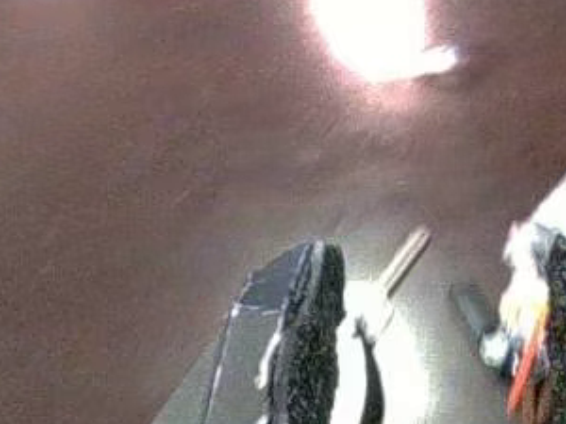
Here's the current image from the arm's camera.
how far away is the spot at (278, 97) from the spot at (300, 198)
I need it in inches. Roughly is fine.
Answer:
About 3 in.
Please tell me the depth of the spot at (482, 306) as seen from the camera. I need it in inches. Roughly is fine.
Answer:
Estimated at 11 in.
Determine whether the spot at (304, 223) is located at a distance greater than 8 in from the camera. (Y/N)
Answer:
Y
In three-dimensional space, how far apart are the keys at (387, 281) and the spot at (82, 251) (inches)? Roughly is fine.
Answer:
roughly 6 in
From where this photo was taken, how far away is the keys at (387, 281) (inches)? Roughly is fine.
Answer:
Approximately 11 in.
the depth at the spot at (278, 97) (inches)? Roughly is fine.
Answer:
Looks like 15 in.
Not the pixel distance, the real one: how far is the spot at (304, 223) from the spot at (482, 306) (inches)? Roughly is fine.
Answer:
About 3 in apart.
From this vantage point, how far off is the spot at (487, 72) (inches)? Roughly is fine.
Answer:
Estimated at 14 in.
